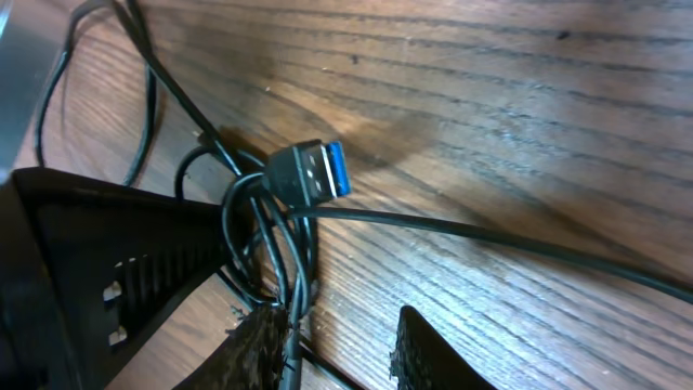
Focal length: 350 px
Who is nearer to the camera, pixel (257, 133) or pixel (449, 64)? pixel (449, 64)
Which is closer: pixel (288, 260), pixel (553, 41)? pixel (553, 41)
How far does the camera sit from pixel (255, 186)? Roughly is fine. about 14 cm
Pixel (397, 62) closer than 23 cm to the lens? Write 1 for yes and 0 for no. 1
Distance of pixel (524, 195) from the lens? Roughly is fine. about 10 cm
